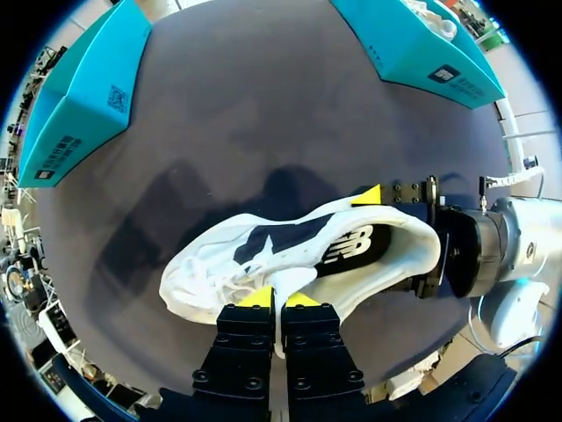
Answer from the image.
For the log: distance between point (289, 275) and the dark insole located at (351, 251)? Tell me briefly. Straight line: 9.7 cm.
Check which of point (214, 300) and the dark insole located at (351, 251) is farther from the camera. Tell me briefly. The dark insole located at (351, 251) is the more distant one.
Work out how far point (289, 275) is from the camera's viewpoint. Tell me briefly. Roughly 12.0 cm from the viewpoint.
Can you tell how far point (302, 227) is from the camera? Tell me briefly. 14.3 cm from the camera.
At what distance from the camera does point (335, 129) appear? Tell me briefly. 21.1 cm from the camera.
